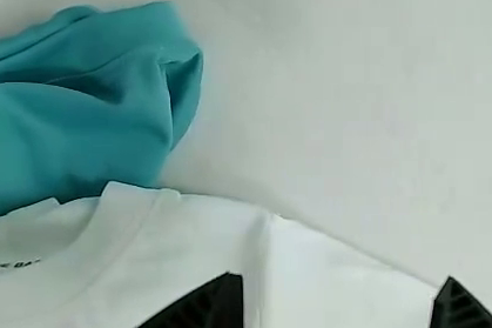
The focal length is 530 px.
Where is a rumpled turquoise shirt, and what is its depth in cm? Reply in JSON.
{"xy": [46, 111], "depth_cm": 20.8}
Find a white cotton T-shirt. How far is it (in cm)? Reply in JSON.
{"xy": [68, 285], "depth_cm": 19.3}
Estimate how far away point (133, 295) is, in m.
0.200
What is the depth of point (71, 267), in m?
0.196
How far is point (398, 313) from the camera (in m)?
0.240
